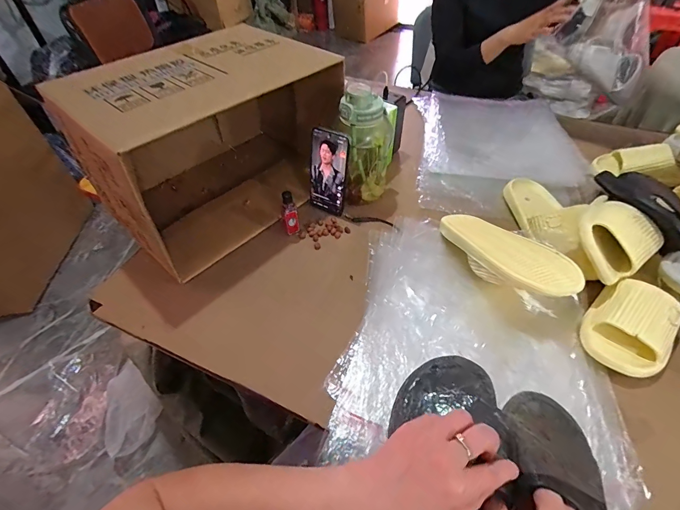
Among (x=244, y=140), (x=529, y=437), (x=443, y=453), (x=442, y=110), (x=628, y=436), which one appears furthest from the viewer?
(x=442, y=110)

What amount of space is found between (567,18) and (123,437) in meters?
1.627

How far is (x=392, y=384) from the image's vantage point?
46.1 cm

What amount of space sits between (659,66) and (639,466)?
106.0cm

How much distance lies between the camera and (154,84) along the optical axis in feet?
1.693

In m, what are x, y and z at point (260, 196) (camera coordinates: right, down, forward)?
(-0.160, -0.118, 0.716)

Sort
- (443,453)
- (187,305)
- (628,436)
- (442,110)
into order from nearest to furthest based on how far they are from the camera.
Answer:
(443,453) < (628,436) < (187,305) < (442,110)

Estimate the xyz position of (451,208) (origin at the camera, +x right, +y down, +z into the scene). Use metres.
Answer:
(0.221, -0.092, 0.705)

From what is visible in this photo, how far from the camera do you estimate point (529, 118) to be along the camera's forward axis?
0.889 metres

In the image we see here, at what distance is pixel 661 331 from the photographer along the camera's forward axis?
47.3 centimetres

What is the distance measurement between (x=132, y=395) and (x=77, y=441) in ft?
0.698

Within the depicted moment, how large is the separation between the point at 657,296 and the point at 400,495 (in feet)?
1.490

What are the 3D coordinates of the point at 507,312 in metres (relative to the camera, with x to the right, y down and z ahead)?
(0.245, 0.084, 0.520)

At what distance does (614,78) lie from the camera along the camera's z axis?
92.4 centimetres

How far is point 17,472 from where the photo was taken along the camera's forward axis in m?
1.038

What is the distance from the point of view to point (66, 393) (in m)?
1.193

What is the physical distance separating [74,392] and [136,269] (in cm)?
92.8

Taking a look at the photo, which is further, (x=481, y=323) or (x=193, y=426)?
(x=193, y=426)

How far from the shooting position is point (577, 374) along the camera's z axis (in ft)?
1.518

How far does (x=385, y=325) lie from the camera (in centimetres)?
51.3

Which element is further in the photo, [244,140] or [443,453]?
[244,140]

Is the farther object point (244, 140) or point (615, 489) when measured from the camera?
point (244, 140)

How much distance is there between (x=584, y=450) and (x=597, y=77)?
3.127ft
